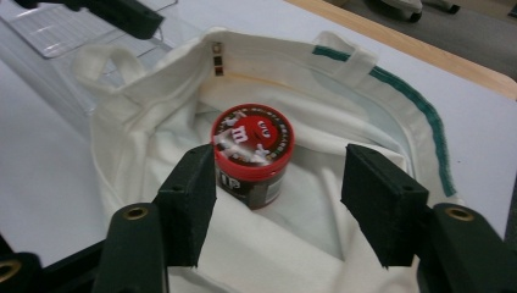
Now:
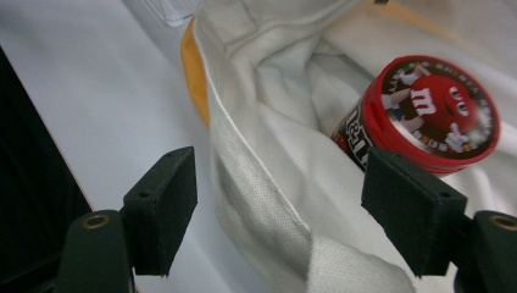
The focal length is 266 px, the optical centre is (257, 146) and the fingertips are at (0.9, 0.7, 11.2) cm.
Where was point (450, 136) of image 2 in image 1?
[257, 152]
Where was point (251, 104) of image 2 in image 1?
[140, 161]
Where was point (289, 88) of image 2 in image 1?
[181, 142]
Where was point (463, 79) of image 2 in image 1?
[270, 114]
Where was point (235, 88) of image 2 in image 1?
[131, 153]
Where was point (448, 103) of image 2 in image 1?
[256, 131]
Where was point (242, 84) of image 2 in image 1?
[135, 149]
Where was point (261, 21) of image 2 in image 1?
[143, 102]
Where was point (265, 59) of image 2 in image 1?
[157, 126]
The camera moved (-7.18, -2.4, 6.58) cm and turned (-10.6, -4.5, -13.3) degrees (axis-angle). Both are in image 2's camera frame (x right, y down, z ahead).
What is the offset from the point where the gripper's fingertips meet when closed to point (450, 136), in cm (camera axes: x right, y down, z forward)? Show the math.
Same point in image 1: (257, 152)
Lens distortion: small
Corrected for the turn = (257, 152) rotated by (10.6, 4.5, 13.3) degrees = (282, 105)
Parallax in x = 282 - 450 = -168 px
Pixels from centre = 282 - 257 = 25 px
Depth = (focal length * move right - pixels from centre * move ahead) / parallax = (266 * (-7.18) - 25 * 6.58) / (-168) = (-1909.88 - 164.5) / (-168) = -2074.38 / (-168) = 12.3 cm
Right of the camera = (x - centre x) * depth / focal length = (450 - 257) * 12.3 / 266 = 8.9 cm
Down from the camera = (y - centre y) * depth / focal length = (136 - 146) * 12.3 / 266 = -0.5 cm
Offset = (right, down, depth) - fingertips = (8.9, -0.5, 12.3) - (0.9, 0.7, 11.2) = (8.0, -1.2, 1.1) cm
If I closed now, would that point be between the fingertips? no
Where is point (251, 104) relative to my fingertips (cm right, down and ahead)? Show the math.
Same point in image 1: (140, 161)
Lens distortion: small
Corrected for the turn = (140, 161) rotated by (10.6, 4.5, 13.3) degrees = (168, 88)
Parallax in x = 168 - 251 = -83 px
Pixels from centre = 168 - 257 = -89 px
Depth = (focal length * move right - pixels from centre * move ahead) / parallax = (266 * (-7.18) - (-89) * 6.58) / (-83) = (-1909.88 - (-585.62)) / (-83) = -1324.26 / (-83) = 16.0 cm
Right of the camera = (x - centre x) * depth / focal length = (251 - 257) * 16.0 / 266 = -0.4 cm
Down from the camera = (y - centre y) * depth / focal length = (104 - 146) * 16.0 / 266 = -2.5 cm
Offset = (right, down, depth) - fingertips = (-0.4, -2.5, 16.0) - (0.9, 0.7, 11.2) = (-1.3, -3.2, 4.8) cm
If I closed now, would that point be between the fingertips? no
